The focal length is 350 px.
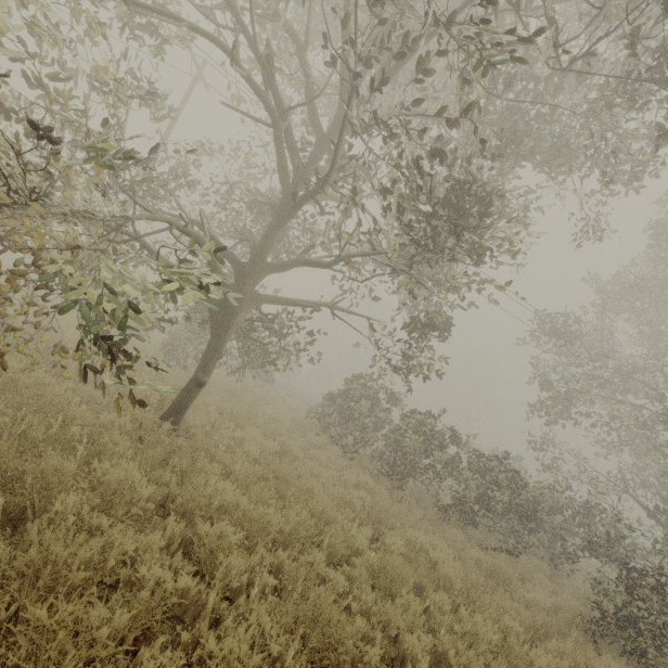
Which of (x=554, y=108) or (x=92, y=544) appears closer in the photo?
(x=92, y=544)

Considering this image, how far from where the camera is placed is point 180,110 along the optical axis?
14838 millimetres

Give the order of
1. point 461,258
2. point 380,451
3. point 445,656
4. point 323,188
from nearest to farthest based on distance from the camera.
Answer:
point 445,656 → point 323,188 → point 461,258 → point 380,451

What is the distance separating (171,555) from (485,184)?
6.65m

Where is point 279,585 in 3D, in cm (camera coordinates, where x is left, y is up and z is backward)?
(70, -323, -450)

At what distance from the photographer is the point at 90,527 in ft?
13.1

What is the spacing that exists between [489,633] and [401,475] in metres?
6.24

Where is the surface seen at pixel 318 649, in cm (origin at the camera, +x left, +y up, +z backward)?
(16, -329, -368)

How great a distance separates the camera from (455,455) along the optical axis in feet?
42.1

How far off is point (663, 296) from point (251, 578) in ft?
57.8

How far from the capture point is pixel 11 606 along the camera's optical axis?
292cm

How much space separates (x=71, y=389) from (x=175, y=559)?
4.75 m

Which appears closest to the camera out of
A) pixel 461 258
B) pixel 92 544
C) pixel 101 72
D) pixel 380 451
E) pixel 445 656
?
pixel 92 544

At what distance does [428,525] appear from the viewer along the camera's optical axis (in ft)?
32.2

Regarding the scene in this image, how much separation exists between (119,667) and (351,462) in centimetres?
1019

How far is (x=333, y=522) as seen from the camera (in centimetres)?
716

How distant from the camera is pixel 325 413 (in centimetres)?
1561

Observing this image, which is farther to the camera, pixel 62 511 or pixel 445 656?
pixel 445 656

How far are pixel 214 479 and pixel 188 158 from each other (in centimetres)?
768

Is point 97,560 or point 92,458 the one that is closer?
point 97,560

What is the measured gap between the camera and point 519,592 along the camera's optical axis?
27.1 ft

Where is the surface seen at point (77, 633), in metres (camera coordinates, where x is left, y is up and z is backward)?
(2.18, -2.55, -2.98)

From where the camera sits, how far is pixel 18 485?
12.4ft
